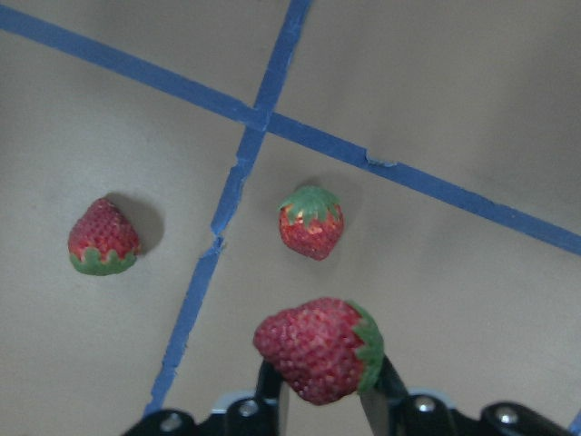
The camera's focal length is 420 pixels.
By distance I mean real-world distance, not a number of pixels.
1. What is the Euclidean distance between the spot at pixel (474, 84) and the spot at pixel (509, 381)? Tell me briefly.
It's about 16.8 centimetres.
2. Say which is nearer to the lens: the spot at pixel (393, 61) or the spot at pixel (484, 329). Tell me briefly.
That's the spot at pixel (393, 61).
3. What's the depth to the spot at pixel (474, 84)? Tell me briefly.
The depth is 19.5 centimetres.
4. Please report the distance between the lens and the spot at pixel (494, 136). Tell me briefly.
20.2 centimetres, roughly.
